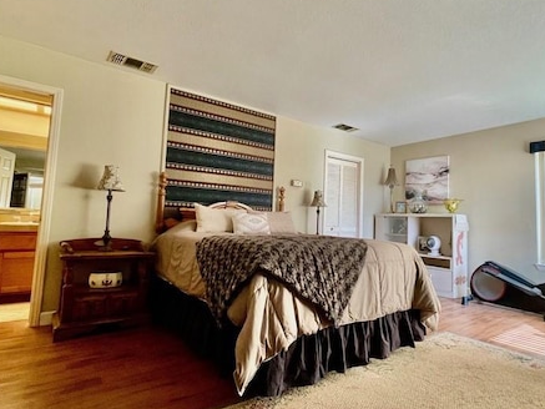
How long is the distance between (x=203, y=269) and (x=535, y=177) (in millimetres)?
4490

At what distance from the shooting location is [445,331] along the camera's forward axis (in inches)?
114

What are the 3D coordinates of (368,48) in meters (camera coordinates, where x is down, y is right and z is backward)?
(-1.34, 0.83, -2.61)

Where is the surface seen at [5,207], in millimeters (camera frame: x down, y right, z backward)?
(34, -3358, -4379)

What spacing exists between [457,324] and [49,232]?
402 cm

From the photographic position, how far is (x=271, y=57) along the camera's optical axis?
292 cm

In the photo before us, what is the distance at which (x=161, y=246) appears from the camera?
10.7 ft

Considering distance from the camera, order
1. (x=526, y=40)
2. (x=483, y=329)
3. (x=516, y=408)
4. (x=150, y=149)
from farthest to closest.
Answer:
(x=150, y=149)
(x=483, y=329)
(x=526, y=40)
(x=516, y=408)

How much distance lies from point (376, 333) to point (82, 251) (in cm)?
254

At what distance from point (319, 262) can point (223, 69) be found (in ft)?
7.39

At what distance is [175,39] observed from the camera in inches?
107

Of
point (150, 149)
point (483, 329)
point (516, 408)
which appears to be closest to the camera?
point (516, 408)

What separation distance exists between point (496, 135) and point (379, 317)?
3839 mm

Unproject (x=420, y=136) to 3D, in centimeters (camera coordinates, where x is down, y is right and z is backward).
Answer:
(-117, 256, -517)

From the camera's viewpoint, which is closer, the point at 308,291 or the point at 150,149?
the point at 308,291

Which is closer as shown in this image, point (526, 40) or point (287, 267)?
point (287, 267)

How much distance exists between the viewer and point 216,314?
201cm

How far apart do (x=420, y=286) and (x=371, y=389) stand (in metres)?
1.00

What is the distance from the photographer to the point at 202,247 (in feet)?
8.04

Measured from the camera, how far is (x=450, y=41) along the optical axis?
7.89ft

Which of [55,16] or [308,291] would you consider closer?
[308,291]

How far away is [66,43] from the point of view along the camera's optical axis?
9.62 feet

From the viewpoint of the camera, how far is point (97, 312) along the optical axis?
9.28 feet
